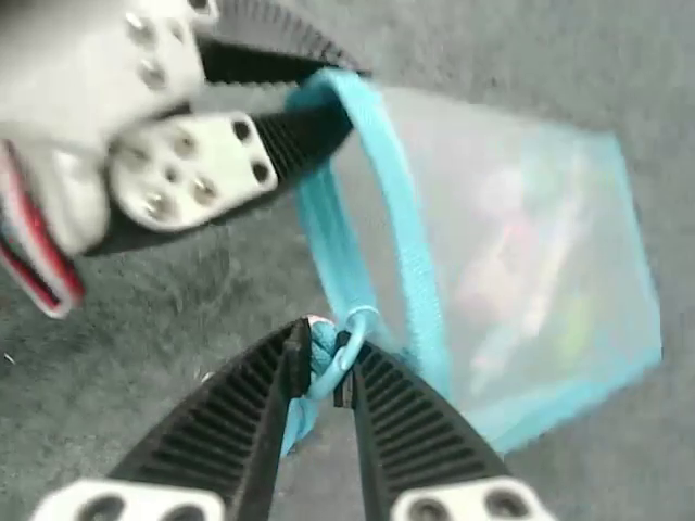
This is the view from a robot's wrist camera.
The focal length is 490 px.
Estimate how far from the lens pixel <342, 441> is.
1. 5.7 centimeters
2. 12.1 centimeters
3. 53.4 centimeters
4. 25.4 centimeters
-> 4. 25.4 centimeters
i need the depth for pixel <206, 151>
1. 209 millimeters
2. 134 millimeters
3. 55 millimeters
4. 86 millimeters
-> 2. 134 millimeters
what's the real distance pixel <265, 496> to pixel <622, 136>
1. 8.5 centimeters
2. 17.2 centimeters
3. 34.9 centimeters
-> 3. 34.9 centimeters
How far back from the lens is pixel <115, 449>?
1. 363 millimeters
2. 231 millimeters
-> 2. 231 millimeters
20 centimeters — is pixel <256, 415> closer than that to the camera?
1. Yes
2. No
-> 1. Yes
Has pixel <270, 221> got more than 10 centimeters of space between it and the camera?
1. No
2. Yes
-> 2. Yes
